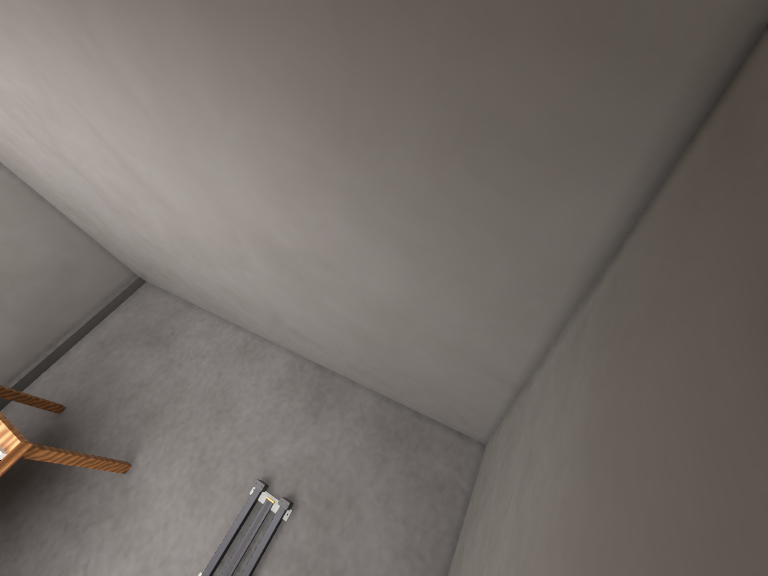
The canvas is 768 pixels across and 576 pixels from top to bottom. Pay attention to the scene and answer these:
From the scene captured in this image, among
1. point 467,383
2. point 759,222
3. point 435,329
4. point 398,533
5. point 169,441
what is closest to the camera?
point 759,222

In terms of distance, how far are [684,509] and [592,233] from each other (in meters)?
0.45

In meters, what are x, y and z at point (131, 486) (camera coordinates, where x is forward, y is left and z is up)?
(2.026, 1.660, -1.305)

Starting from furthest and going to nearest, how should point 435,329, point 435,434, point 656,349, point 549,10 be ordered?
point 435,434, point 435,329, point 549,10, point 656,349

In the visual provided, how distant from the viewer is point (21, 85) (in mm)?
1118

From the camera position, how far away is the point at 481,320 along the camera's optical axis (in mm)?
894

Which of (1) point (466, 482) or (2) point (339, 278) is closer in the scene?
(2) point (339, 278)

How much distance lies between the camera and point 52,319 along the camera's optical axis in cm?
268.9

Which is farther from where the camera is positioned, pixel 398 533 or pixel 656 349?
pixel 398 533

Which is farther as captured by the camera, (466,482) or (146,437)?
(146,437)

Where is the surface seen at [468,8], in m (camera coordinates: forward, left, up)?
(0.384, -0.105, 0.348)

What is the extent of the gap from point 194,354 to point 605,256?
2.90m

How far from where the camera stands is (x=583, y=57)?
1.212ft

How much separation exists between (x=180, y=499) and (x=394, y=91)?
8.360 feet

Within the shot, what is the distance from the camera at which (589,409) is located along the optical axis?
0.41 m

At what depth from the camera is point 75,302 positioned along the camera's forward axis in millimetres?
2796

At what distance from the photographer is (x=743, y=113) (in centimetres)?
28.1

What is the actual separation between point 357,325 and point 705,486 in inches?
48.62

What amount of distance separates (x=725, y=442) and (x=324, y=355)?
2029mm

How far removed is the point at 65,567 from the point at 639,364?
3.03 m

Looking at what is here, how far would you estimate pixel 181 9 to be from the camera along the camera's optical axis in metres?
0.57

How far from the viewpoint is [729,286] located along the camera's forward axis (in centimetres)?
22.4

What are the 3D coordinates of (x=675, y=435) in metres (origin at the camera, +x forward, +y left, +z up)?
(0.228, -0.216, -0.109)
